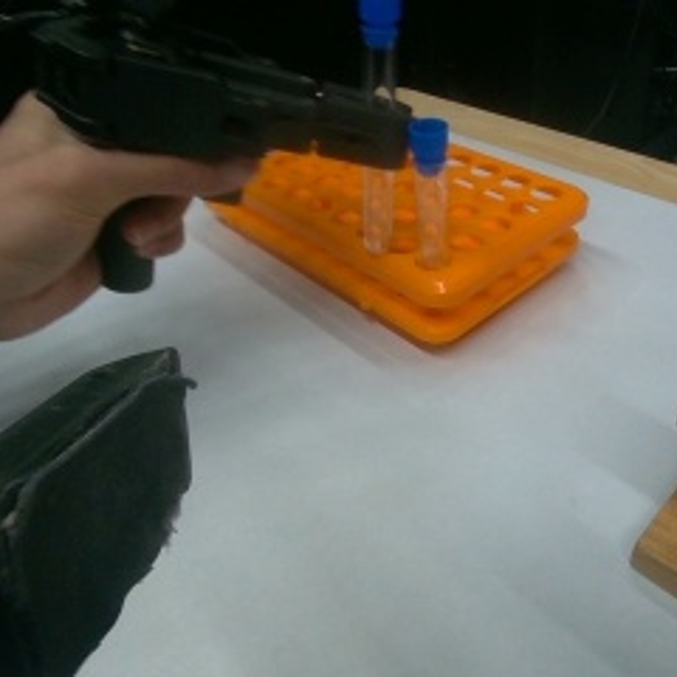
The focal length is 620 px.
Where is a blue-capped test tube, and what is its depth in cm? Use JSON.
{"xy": [430, 128], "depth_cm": 24.9}
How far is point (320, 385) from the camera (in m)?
0.30
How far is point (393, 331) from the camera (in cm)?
33.2
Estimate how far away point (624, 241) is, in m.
0.39
